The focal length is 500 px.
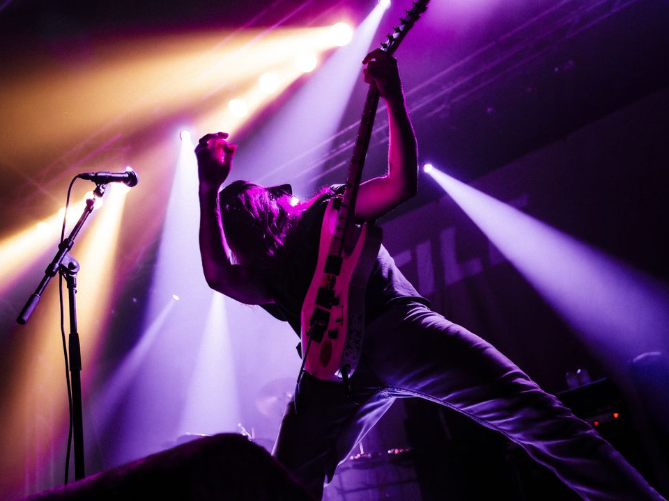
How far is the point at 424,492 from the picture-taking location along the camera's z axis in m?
5.02

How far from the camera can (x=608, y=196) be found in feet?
18.8

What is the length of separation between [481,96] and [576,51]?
1.07 m

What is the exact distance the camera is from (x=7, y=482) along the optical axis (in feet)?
23.3

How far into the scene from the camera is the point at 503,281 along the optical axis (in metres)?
6.17

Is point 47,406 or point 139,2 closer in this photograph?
point 139,2

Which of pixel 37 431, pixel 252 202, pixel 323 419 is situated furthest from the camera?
pixel 37 431

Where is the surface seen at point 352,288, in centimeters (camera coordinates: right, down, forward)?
(7, 15, 200)

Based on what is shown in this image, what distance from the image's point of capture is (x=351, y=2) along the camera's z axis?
210 inches

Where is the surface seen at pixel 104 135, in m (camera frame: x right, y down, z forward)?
(-2.94, -1.47, 6.33)

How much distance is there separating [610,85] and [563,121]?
60 centimetres

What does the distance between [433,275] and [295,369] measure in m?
2.39

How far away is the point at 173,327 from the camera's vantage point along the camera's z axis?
871 cm

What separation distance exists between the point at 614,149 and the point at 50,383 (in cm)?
872

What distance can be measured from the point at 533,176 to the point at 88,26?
540 cm

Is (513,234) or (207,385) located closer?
(513,234)

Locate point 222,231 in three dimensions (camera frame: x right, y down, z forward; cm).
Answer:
(-53, -9, 235)

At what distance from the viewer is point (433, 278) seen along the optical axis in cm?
676

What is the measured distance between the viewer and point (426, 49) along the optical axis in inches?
226

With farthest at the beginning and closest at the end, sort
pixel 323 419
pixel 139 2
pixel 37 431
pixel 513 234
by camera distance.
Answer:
pixel 37 431
pixel 513 234
pixel 139 2
pixel 323 419

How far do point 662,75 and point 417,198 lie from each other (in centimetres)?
314

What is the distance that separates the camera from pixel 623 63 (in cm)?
561

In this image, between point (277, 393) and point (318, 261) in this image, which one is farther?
point (277, 393)
